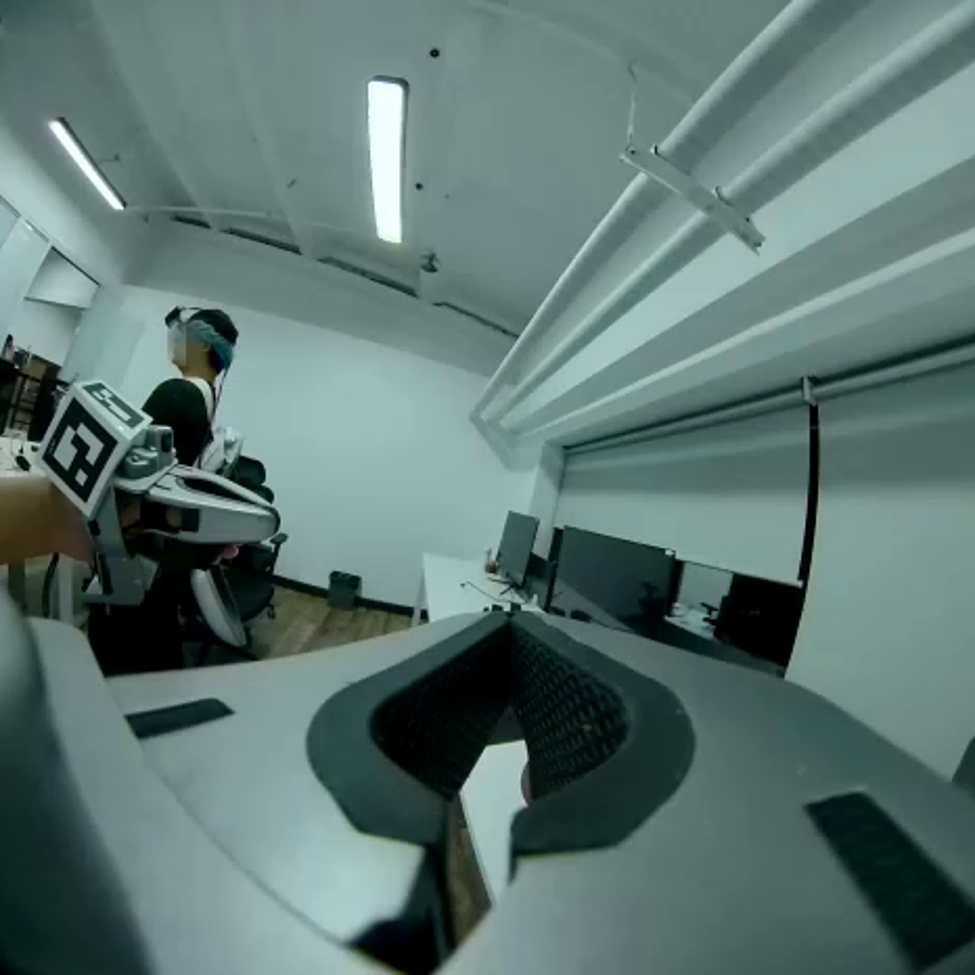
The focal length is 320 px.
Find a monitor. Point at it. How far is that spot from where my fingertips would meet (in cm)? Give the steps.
Where the fingertips would meet: pixel (489, 609), depth: about 10.7 cm
Monitor: pixel (519, 530), depth: about 190.5 cm
Forward = object depth - fingertip depth = 190.5 - 10.7 = 179.8 cm
Right of the fingertips: about 7.4 cm
Down from the fingertips: about 37.5 cm
Straight-line distance = sqrt(forward^2 + right^2 + down^2) = sqrt(179.8^2 + 7.4^2 + 37.5^2) = 183.8 cm
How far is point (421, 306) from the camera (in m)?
3.30
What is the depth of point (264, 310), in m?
2.77
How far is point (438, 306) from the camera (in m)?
3.35
